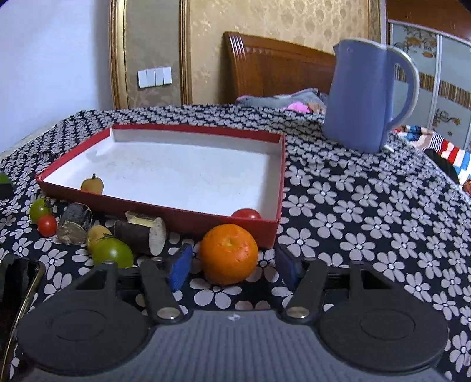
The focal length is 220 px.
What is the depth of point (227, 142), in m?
0.328
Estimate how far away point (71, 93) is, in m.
0.765
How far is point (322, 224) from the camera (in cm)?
20.6
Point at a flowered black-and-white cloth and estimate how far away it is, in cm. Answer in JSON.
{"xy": [388, 210], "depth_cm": 22.1}
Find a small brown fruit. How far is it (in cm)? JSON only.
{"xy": [92, 184], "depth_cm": 21.8}
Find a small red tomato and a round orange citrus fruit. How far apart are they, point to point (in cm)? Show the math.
Small red tomato: pixel (246, 211), depth ≈ 18.5 cm
Round orange citrus fruit: pixel (228, 248), depth ≈ 14.0 cm
Gap in the image plane ≈ 2.6 cm
Depth gap = 18.5 - 14.0 = 4.5 cm
Total distance = √(gap in the image plane² + depth gap²) = √(2.6² + 4.5²) = 5.2 cm
